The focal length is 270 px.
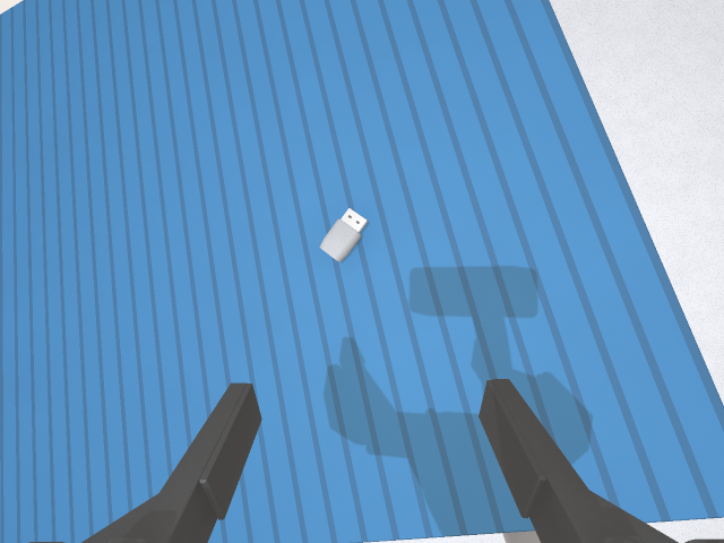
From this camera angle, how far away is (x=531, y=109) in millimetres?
151

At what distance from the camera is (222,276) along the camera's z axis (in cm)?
18.3

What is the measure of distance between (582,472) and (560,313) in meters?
0.07

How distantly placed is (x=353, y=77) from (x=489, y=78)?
0.280 feet

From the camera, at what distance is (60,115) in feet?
0.79

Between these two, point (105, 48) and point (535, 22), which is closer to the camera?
point (535, 22)

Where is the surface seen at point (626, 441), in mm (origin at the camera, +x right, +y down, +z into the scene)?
(124, 80, 124)

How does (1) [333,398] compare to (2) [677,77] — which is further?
(2) [677,77]

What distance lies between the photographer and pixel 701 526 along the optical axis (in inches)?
30.98

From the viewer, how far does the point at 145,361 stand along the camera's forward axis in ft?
0.62

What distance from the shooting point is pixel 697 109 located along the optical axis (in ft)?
2.98

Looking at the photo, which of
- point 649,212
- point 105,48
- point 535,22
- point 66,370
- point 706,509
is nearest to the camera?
point 706,509

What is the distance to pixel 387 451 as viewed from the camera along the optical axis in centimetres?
14.7

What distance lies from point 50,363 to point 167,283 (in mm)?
124

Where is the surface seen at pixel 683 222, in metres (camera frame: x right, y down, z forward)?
(1.070, -0.164, 0.881)

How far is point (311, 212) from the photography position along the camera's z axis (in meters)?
0.17

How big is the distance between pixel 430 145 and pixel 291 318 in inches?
5.41
